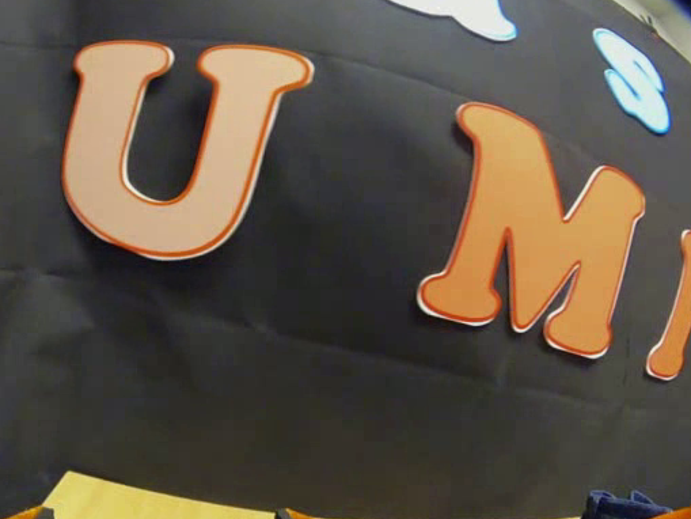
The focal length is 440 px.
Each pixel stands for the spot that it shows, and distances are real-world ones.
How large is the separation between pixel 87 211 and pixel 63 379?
276 millimetres

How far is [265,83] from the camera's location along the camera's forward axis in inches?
18.01

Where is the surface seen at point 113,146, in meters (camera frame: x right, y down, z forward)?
(-0.265, -0.169, 0.463)

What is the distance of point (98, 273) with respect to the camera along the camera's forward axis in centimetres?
48.5

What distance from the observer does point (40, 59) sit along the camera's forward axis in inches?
16.34

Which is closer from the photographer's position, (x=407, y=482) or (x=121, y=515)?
(x=121, y=515)

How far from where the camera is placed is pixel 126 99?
457 mm

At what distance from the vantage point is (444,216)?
1.687 ft

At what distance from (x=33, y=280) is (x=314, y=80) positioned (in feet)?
1.506

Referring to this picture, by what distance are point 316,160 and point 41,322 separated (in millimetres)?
431

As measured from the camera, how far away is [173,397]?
1.686 feet

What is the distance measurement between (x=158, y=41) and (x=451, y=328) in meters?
0.537

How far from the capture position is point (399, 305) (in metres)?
0.520

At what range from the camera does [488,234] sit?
52.5 centimetres

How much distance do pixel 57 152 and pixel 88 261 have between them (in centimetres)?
17.5

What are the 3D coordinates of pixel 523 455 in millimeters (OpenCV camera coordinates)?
(340, 338, 639)

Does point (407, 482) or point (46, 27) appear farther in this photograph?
point (407, 482)

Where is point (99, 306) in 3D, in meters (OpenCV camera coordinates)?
(-0.313, 0.063, 0.490)

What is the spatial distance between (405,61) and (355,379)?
447 millimetres

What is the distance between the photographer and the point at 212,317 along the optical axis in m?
0.506

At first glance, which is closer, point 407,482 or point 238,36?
point 238,36
